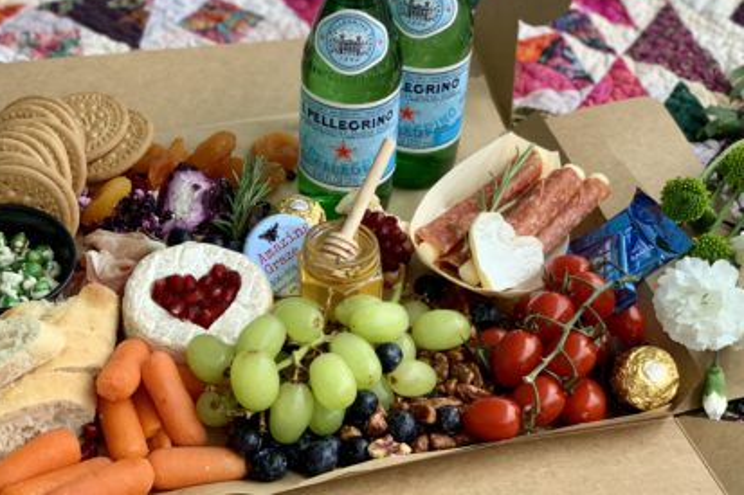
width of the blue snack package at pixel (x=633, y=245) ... 4.9 centimetres
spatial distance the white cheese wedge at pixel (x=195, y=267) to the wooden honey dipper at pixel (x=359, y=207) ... 9.3 centimetres
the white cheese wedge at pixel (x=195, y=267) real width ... 7.5 centimetres
